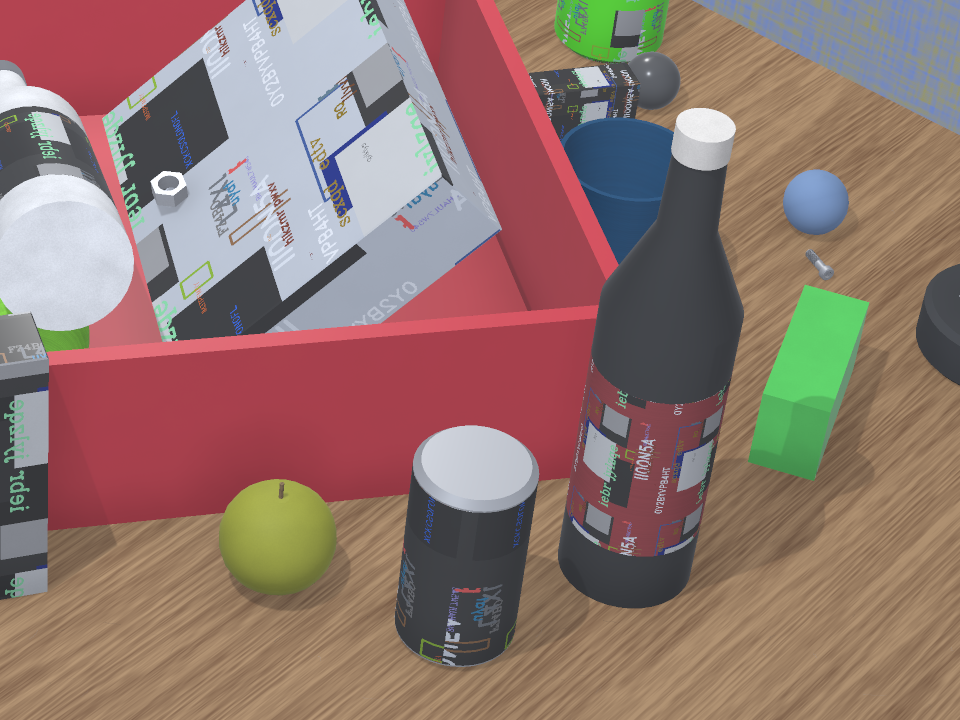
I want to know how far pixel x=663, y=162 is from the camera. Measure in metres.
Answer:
1.76 metres
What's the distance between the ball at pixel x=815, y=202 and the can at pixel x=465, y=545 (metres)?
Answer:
0.48 metres
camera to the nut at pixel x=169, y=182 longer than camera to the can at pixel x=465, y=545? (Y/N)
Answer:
Y
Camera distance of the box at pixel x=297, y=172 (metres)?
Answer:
1.63 metres
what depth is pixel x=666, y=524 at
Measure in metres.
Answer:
1.53 metres
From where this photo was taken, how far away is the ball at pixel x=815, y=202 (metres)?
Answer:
1.82 metres
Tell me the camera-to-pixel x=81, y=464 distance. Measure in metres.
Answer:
1.54 metres
